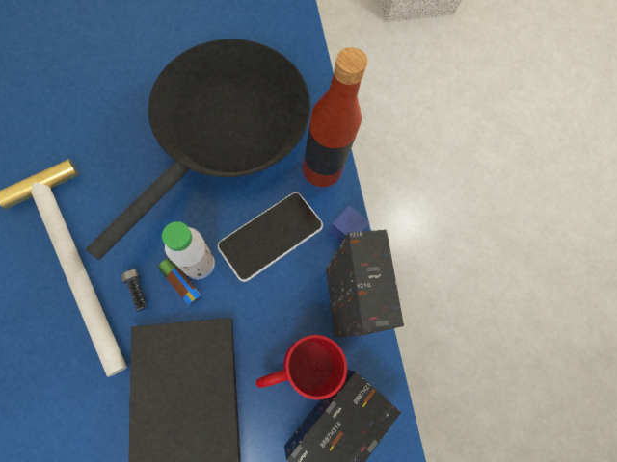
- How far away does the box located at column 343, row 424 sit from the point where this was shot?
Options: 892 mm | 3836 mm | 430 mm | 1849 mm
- 430 mm
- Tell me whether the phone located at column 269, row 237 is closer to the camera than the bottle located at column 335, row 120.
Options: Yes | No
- No
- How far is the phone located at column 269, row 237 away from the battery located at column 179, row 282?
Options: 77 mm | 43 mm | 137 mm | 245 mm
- 137 mm
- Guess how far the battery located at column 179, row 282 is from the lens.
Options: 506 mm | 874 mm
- 506 mm
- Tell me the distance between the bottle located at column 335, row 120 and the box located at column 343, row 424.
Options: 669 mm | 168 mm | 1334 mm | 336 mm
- 336 mm
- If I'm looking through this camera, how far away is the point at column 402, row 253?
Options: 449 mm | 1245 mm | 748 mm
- 1245 mm
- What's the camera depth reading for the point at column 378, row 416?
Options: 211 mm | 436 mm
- 436 mm
